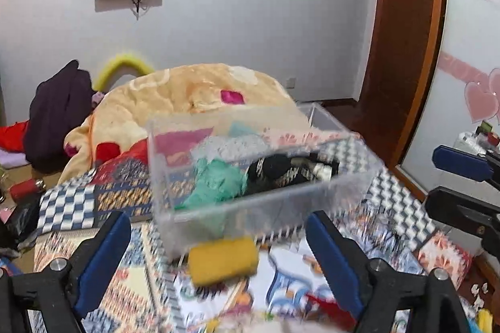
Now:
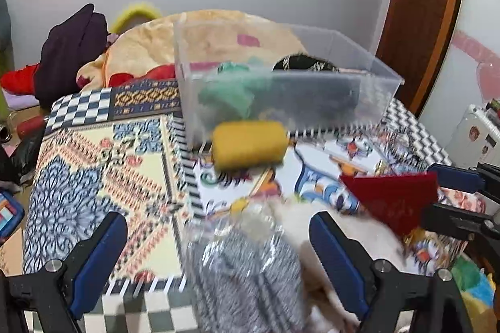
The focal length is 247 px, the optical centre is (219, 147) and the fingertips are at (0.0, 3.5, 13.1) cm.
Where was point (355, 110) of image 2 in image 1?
[333, 196]
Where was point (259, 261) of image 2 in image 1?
out of view
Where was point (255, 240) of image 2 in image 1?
out of view
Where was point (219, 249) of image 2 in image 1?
out of view
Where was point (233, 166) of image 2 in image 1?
[209, 283]
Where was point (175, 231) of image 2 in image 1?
out of view
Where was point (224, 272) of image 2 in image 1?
out of view
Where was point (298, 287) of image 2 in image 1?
out of view
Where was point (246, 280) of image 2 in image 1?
out of view
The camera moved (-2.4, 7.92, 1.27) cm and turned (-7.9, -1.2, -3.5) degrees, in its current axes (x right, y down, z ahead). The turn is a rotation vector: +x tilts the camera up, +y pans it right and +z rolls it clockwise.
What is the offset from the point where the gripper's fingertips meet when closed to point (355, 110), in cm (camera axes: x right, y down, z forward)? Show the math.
In image 1: (333, 196)
Lens distortion: too large to triangulate
Depth ≈ 24.7 cm
Right of the camera ≈ 15.3 cm
Down from the camera ≈ -4.1 cm
From the fingertips = (right, down, depth) - fingertips = (15.3, -4.1, 24.7) - (0.0, 3.5, 13.1) = (15.3, -7.6, 11.6) cm
Is that point where the fingertips would close? no
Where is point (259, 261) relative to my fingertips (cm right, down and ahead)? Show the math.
In image 1: out of view, so can't triangulate
Depth ≈ 12.2 cm
Right of the camera ≈ 2.2 cm
Down from the camera ≈ 6.2 cm
From the fingertips = (right, down, depth) - fingertips = (2.2, 6.2, 12.2) - (0.0, 3.5, 13.1) = (2.2, 2.7, -0.9) cm
Is that point where the fingertips would close? no
